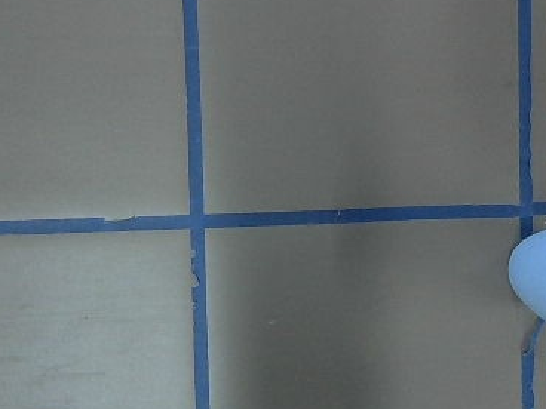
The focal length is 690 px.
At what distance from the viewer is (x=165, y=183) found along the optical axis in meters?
0.486

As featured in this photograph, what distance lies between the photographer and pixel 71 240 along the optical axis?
0.484 m

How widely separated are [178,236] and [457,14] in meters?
0.256

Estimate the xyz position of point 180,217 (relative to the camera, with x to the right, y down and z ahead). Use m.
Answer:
(-0.065, 0.009, 0.487)

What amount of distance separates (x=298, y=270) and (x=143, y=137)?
0.144 m

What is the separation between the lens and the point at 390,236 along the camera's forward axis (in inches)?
19.50

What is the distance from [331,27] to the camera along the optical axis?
0.490 metres

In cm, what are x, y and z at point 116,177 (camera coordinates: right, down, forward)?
(-10.9, -1.9, 48.5)

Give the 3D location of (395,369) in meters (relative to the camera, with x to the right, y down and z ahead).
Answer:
(0.089, 0.121, 0.498)

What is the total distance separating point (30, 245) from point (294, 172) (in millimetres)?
190

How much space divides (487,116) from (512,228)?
0.278 ft

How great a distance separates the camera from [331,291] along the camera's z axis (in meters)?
0.494

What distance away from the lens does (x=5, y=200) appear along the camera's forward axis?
48.1cm

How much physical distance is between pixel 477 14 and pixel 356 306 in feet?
0.750

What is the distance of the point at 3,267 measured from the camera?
0.482 m

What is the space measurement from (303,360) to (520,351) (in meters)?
0.162

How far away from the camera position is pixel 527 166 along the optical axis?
499mm

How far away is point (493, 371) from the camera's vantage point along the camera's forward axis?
19.75 inches
